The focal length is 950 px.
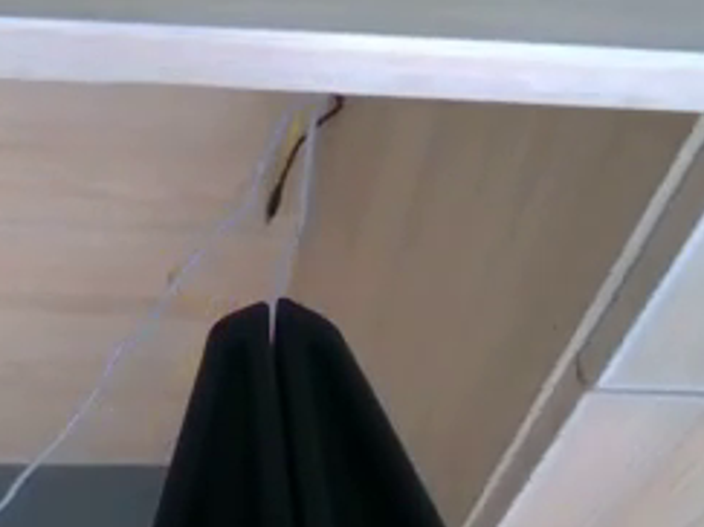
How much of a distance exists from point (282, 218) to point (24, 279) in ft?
0.847

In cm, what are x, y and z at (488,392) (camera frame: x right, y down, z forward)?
(6.3, 6.1, 46.0)

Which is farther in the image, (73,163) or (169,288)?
(169,288)

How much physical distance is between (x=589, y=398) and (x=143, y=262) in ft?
2.026

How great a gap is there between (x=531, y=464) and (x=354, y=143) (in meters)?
0.360

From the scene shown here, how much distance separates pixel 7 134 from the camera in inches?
31.60

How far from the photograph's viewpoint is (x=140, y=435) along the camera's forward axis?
1.115m

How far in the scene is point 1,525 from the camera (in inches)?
41.90

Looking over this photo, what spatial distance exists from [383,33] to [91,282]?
0.726m

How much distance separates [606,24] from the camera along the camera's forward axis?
0.281m

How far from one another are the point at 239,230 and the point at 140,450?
1.208ft

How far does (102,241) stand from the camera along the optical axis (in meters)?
0.899

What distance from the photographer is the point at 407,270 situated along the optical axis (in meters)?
0.584

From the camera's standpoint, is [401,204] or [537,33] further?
[401,204]

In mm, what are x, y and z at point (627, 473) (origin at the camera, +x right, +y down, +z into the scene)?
(113, 88, 412)

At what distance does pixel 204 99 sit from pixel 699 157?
1.816ft

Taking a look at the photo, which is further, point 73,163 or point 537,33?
point 73,163

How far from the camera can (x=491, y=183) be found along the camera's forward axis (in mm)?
469

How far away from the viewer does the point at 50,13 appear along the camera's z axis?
241mm

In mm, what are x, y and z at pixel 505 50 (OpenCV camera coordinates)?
(39, -54, 267)

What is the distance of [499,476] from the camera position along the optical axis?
44.6 cm

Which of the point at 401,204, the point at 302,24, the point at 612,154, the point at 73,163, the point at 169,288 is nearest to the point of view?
the point at 302,24

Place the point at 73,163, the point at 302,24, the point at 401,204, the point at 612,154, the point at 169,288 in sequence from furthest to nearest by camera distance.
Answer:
the point at 169,288 > the point at 73,163 > the point at 401,204 > the point at 612,154 > the point at 302,24
